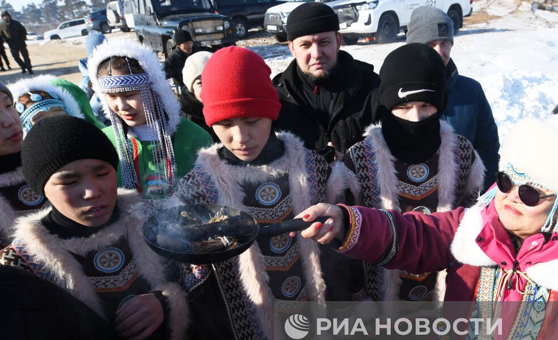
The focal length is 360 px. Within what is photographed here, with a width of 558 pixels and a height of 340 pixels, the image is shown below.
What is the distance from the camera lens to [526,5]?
74.5 ft

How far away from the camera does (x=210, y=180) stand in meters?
1.88

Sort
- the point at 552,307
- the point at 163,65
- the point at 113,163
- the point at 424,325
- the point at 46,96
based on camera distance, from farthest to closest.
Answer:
the point at 163,65
the point at 46,96
the point at 424,325
the point at 113,163
the point at 552,307

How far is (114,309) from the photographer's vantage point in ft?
5.75

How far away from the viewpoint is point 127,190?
1.97 m

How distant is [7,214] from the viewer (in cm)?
198

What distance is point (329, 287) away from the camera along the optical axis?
218 centimetres

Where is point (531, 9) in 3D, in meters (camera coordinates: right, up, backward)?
(14.92, 9.45, -22.13)

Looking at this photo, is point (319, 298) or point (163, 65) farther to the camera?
point (163, 65)

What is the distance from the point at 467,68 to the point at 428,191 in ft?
30.1

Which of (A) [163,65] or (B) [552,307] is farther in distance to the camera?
(A) [163,65]

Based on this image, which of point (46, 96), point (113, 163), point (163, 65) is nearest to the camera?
point (113, 163)

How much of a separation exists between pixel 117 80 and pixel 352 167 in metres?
1.68

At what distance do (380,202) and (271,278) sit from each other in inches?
31.0

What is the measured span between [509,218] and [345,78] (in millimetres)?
2095

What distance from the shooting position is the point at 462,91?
3142 mm

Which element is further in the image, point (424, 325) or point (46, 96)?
point (46, 96)

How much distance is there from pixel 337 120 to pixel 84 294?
231 centimetres

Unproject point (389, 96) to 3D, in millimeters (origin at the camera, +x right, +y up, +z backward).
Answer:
(642, 423, -2141)

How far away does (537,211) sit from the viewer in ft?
4.68

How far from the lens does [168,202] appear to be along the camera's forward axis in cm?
190

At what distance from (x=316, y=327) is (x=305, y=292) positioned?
0.26 m

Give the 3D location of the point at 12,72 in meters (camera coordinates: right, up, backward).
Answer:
(-12.00, 4.37, -16.39)
